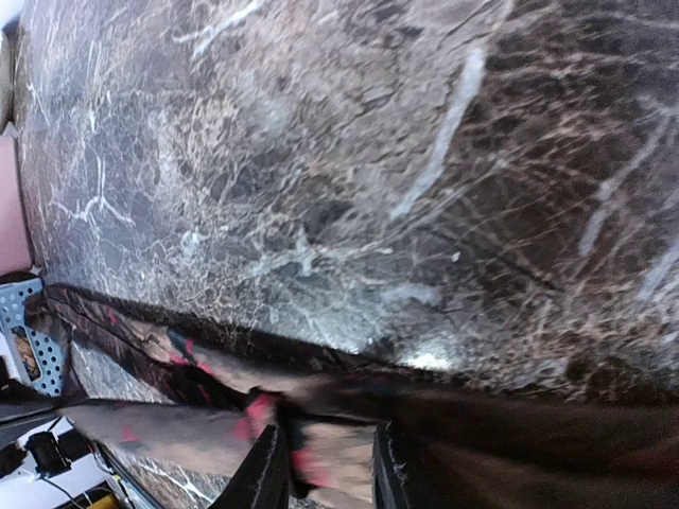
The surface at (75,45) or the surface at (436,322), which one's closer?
surface at (436,322)
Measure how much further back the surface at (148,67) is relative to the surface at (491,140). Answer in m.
0.062
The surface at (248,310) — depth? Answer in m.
0.120
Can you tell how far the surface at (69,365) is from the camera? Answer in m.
0.416
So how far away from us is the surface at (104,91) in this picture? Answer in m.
0.155
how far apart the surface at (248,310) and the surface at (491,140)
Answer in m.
0.091
